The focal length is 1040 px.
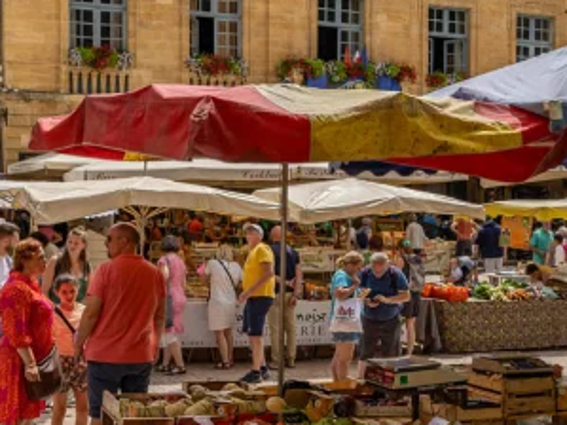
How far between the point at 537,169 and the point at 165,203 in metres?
6.66

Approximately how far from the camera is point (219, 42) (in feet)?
83.9

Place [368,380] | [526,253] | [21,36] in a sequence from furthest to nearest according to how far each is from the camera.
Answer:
1. [526,253]
2. [21,36]
3. [368,380]

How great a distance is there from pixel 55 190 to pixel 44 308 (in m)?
6.80

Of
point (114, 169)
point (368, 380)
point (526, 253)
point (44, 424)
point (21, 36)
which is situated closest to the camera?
point (368, 380)

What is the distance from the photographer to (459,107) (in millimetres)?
6512

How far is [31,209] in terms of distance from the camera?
13347 mm

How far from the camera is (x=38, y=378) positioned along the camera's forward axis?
23.7 feet

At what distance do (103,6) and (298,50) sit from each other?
492 cm

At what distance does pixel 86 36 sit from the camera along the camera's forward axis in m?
24.2

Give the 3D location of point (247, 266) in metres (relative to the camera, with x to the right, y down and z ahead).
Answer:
(-0.43, 0.65, 12.63)

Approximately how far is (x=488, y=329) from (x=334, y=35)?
13.7 m

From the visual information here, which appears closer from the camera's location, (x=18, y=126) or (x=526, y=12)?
(x=18, y=126)

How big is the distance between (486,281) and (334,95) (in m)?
11.4

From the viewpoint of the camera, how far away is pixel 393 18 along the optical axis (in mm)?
27096

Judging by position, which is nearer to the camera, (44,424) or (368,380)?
(368,380)

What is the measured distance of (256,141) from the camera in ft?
18.9

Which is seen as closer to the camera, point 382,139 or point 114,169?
point 382,139

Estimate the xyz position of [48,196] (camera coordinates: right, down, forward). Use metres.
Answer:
(-2.95, -0.20, 13.38)

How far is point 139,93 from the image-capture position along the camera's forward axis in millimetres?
6332

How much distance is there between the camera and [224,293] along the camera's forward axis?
42.9 feet

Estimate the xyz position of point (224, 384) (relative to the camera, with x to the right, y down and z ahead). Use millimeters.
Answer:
(-430, 1267, 7751)

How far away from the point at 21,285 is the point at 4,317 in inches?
9.7
